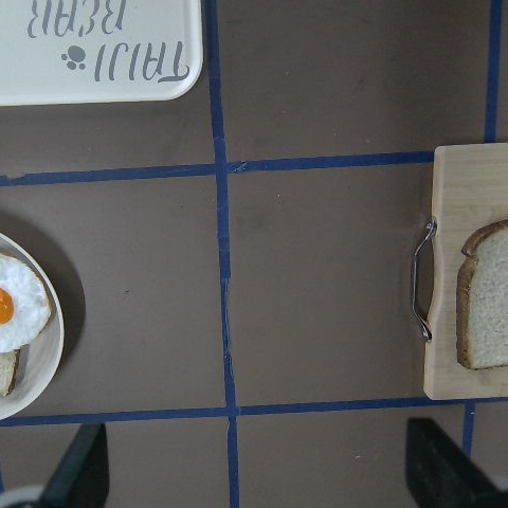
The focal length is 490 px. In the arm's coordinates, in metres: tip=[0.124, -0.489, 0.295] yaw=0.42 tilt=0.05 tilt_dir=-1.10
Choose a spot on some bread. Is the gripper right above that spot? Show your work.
Bread: pixel (505, 277)
Where the gripper would land: (229, 265)
Error right in the image ≈ 0.241 m
Error up in the image ≈ -0.014 m
Image right, in the arm's axes = (cos(yaw), sin(yaw)) = (cos(0.42), sin(0.42)) = (0.913, 0.408)
Image up, in the arm's axes = (-sin(yaw), cos(yaw)) = (-0.408, 0.913)
Move = error right · image right + error up · image up = 0.241 · (0.913, 0.408) + (-0.014) · (-0.408, 0.913) = (0.226, 0.086) m
Goal = tip + move = (0.124, -0.489) + (0.226, 0.086) = (0.350, -0.403) m
Distance to move = √(0.226² + 0.086²) = 0.242 m
Lined up (within 0.02 m)? 0.242 ≥ 0.02, so no
